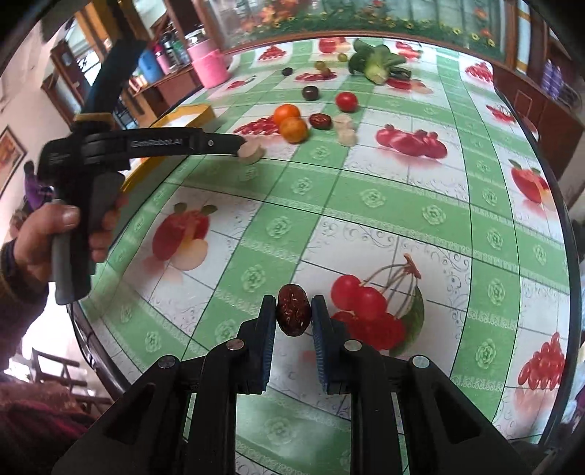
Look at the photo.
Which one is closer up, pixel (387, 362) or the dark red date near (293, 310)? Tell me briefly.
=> pixel (387, 362)
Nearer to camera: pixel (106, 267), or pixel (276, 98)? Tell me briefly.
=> Pixel (106, 267), I think.
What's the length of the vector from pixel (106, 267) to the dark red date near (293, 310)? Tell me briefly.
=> About 27.6 cm, straight-line.
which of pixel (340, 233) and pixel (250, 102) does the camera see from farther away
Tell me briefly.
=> Pixel (250, 102) is further.
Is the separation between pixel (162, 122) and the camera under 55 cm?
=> yes
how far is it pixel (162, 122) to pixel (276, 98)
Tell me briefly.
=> About 25.6 cm.
